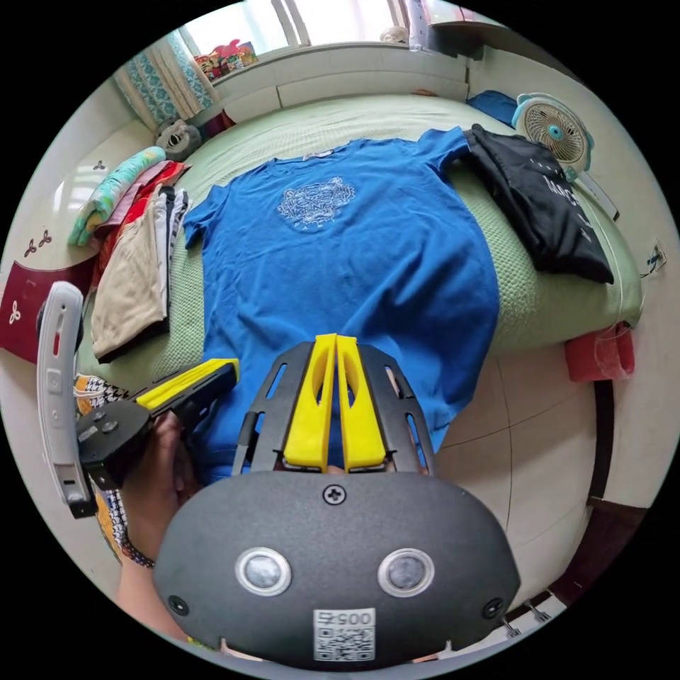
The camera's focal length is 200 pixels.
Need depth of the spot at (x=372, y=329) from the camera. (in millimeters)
Maybe 201 millimeters.
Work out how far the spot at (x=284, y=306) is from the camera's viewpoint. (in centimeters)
Roughly 22.3 centimeters from the viewpoint.
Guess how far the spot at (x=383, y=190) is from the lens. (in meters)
0.241 meters from the camera.
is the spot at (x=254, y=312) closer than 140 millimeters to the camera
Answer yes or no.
no
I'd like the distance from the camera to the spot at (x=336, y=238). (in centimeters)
Depth: 23.3 centimeters.
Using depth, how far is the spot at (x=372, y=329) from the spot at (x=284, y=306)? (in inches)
My estimate is 4.2 inches.
